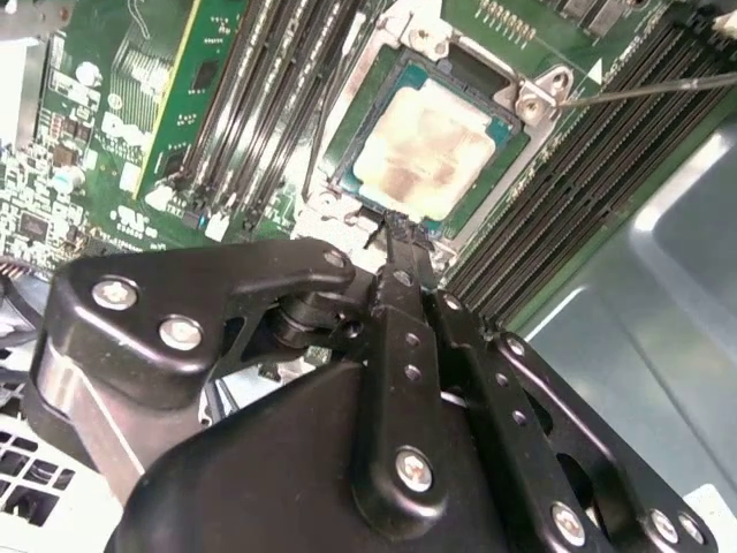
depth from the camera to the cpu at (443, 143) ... 17 centimeters
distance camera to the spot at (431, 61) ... 16 centimeters
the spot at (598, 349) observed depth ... 18 centimeters
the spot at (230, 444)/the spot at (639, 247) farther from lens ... the spot at (639, 247)
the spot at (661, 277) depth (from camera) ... 17 centimeters
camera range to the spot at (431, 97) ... 16 centimeters
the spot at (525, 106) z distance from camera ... 16 centimeters
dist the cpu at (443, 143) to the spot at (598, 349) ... 10 centimeters
